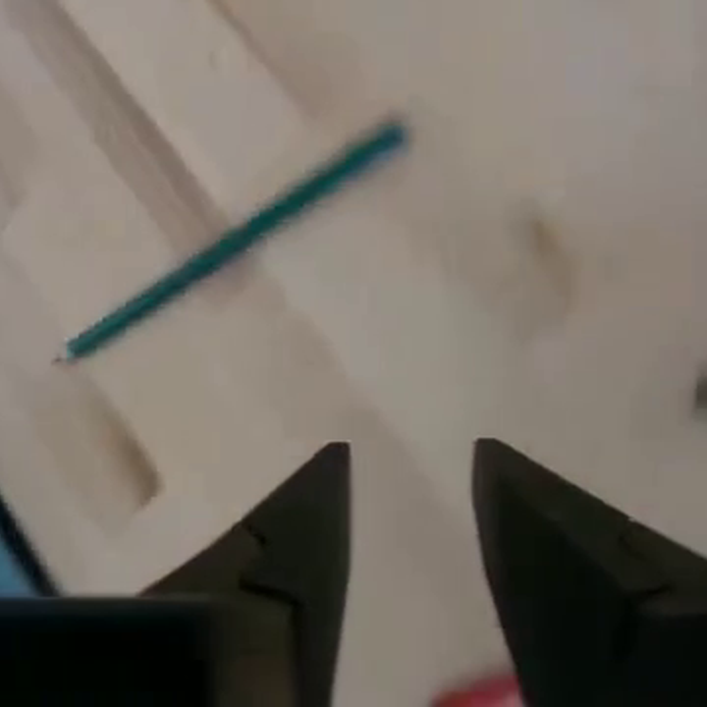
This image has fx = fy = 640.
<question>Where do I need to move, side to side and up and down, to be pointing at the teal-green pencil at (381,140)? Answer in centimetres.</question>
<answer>left by 0.1 centimetres, up by 5.0 centimetres</answer>
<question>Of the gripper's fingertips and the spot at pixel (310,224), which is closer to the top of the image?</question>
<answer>the spot at pixel (310,224)</answer>
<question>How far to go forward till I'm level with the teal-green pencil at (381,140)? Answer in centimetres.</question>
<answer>approx. 10.4 centimetres</answer>
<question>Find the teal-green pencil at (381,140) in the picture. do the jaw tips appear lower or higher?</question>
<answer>lower</answer>
